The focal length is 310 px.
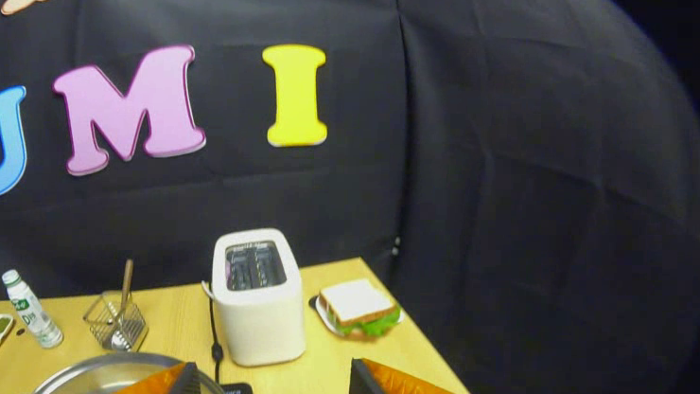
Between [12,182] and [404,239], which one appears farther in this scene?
[404,239]

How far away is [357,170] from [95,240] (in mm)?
793

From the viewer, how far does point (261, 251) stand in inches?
19.51

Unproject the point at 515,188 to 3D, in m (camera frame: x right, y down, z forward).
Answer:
(0.441, -0.038, 0.723)

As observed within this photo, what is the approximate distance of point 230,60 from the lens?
2.203 ft

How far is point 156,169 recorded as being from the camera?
64.6 centimetres

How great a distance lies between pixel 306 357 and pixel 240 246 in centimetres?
24.8

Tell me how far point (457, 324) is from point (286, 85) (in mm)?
950

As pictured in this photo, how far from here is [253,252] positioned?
48.9 cm

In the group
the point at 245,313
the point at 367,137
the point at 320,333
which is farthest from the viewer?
the point at 367,137

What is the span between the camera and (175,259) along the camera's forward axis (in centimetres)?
72.1

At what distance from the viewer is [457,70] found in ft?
2.607

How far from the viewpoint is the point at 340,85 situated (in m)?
0.833

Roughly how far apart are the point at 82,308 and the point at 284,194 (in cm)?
64.3

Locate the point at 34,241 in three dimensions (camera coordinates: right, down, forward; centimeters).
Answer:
(-84.3, 10.4, 48.5)

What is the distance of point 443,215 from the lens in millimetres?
913

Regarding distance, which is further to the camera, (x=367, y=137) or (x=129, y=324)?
(x=367, y=137)

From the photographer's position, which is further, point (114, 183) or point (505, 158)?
point (505, 158)

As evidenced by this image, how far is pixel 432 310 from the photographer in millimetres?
958

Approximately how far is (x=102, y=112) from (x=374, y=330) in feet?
2.648

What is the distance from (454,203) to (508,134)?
0.936 feet

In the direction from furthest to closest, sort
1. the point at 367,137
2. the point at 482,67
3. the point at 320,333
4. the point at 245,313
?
the point at 367,137
the point at 482,67
the point at 320,333
the point at 245,313

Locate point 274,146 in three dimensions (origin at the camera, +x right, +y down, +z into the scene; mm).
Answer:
(-193, -155, 785)
